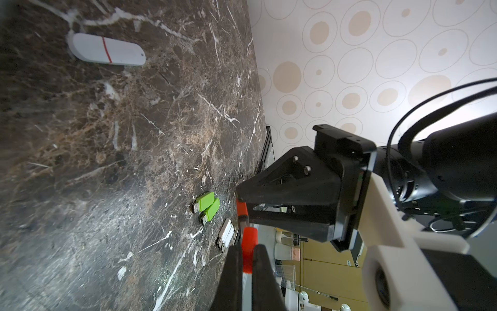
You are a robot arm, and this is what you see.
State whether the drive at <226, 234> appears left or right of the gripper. Left
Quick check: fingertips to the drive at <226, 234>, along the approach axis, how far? 17.4 centimeters
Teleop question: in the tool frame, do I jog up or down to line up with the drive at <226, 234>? Down
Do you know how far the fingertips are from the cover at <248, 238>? 0.8 centimeters
